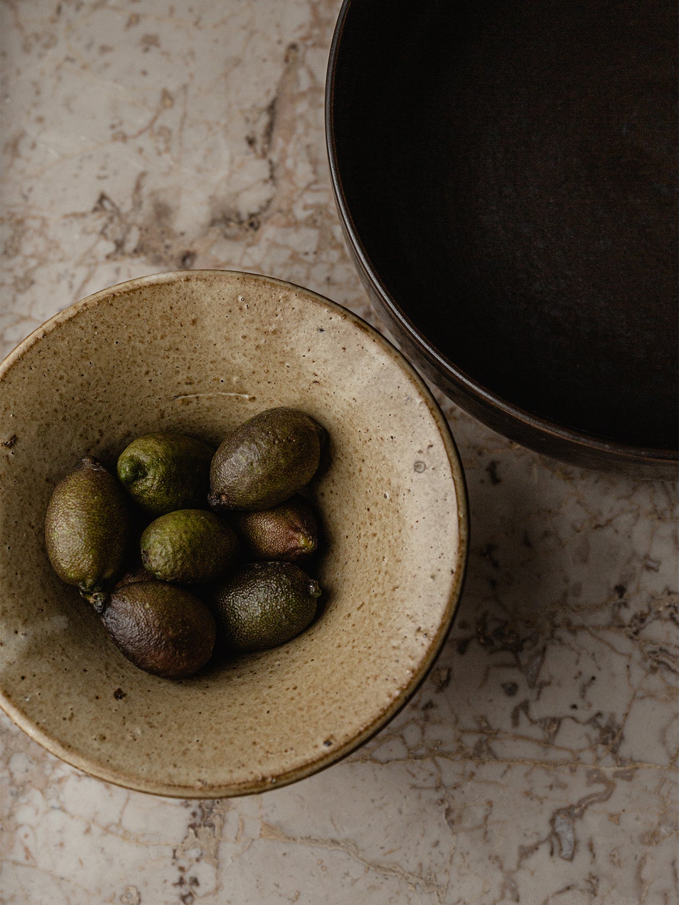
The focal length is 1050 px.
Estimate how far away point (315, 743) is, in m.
0.352
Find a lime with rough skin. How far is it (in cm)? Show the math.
Pixel: (87, 528)
Opposite edges: (87, 456), (87, 599)
Size in the image = 599 − 456 = 143 px
True size ≈ 5.1 cm
Distance from the camera = focal length × true size / size in the image = 1050 × 5.1 / 143 = 37.4 cm
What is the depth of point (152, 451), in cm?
38.9
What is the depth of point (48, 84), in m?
0.502
